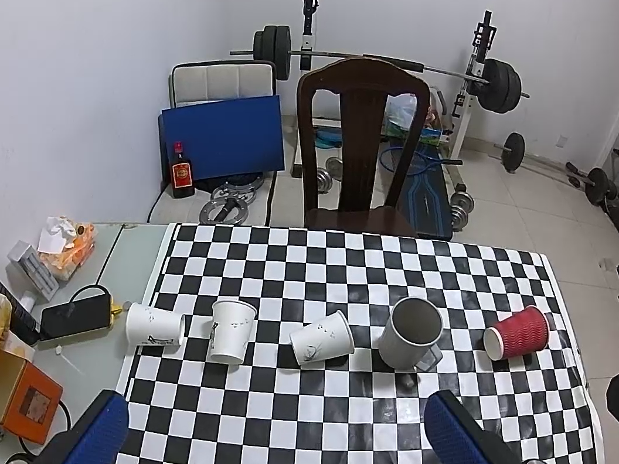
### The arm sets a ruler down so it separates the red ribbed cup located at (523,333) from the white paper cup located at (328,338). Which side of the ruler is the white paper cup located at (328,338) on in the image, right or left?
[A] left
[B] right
A

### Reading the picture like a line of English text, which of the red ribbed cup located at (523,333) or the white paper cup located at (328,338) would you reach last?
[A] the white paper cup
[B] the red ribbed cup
B

